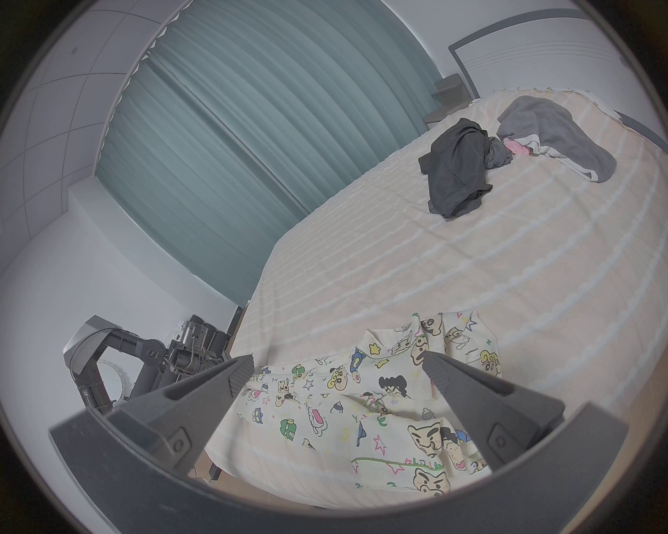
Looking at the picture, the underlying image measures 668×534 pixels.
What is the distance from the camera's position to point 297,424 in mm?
274

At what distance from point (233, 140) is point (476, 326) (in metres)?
1.81

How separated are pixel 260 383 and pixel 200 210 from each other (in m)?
1.85

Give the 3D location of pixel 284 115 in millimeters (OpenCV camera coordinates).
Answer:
(-381, -1172, 1107)

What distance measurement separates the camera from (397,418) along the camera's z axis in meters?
0.17

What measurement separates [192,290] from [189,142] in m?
1.65

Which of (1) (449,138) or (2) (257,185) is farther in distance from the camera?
(2) (257,185)

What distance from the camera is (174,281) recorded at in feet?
5.57

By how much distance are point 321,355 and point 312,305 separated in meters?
0.18

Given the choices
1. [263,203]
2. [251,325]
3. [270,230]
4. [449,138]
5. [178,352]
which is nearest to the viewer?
[178,352]

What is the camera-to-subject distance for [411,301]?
0.33 meters

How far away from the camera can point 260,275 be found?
2.09 m

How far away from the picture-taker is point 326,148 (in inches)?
50.82

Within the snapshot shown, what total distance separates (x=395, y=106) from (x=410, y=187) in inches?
43.55

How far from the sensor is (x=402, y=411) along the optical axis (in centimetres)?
21.1

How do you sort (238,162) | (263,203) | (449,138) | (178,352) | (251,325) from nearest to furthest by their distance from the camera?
(178,352), (449,138), (251,325), (238,162), (263,203)

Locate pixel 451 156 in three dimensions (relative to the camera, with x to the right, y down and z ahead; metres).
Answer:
(0.324, -0.302, 0.392)

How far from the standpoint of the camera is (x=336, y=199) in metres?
1.19

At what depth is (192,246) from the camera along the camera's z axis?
1740 mm

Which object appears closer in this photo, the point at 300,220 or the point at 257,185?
the point at 257,185

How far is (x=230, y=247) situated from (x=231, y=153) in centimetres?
98.6

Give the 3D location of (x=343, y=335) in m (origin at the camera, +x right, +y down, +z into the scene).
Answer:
(0.021, 0.153, 0.388)

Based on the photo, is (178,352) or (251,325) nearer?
(178,352)
